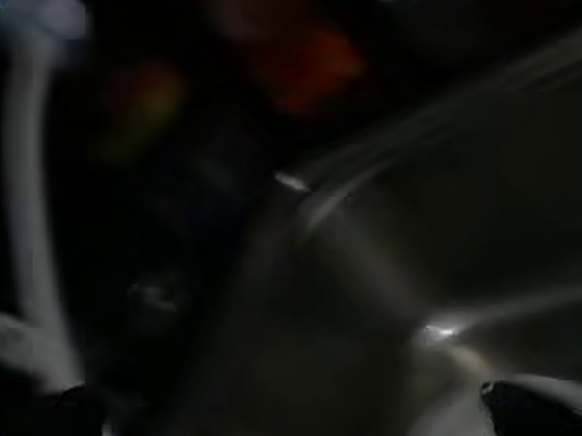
The point at column 195, row 346 appears at a camera distance of 46.0 cm.
The point at column 559, row 84 appears at a camera distance of 44.7 cm.
The point at column 386, row 258 appears at a camera distance of 56.0 cm.
The point at column 130, row 402 appears at a camera distance of 44.1 cm.
The point at column 304, row 109 appears at a camera distance of 61.7 cm.
The point at column 486, row 235 appears at a camera distance of 54.4 cm.
Looking through the camera, the point at column 400, row 363 is about 57.1 cm away.
